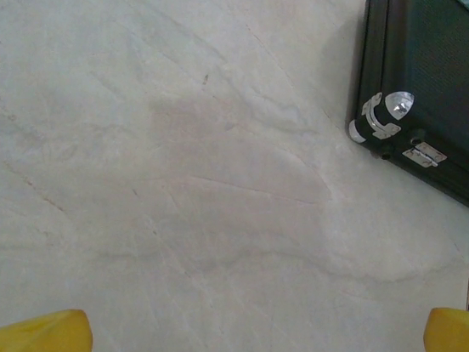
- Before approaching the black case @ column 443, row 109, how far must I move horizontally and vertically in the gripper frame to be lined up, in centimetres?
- 15.7 cm right, 2.1 cm up
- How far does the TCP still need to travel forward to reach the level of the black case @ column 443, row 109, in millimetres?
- around 212 mm
